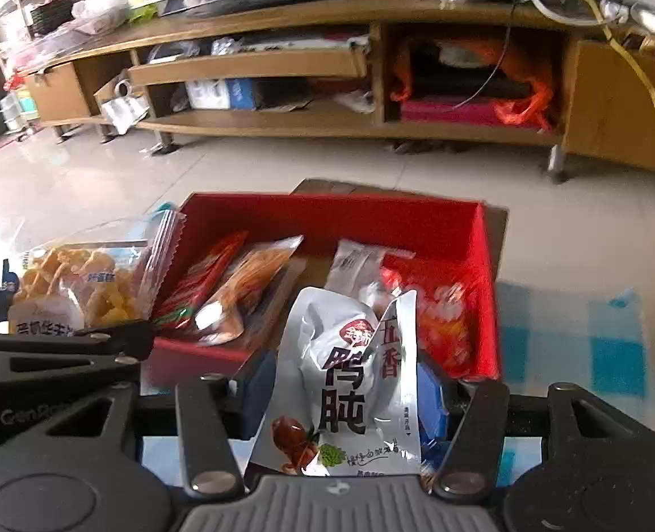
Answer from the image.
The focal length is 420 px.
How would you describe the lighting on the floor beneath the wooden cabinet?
Bright, with soft reflections
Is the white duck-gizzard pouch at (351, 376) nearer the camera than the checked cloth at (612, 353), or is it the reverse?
The white duck-gizzard pouch.
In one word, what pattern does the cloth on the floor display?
Checked
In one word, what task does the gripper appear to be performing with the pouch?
Grasping
